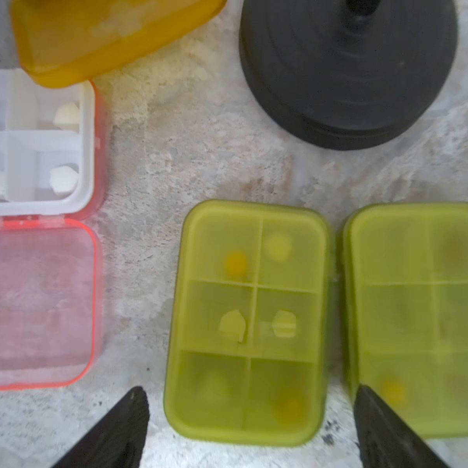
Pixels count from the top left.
Moving the orange lid located at (109, 37) toward the open pink pillbox located at (17, 303): up or down, as seen in the picture?
Options: up | down
down
Say right or left: where are the gripper jaws relative to the orange lid located at (109, 37) in the photo?
Options: left | right
right
The orange lid located at (109, 37) stays put; if you carried the open pink pillbox located at (17, 303) there, would you move it right or left across the image?
Options: right | left
right
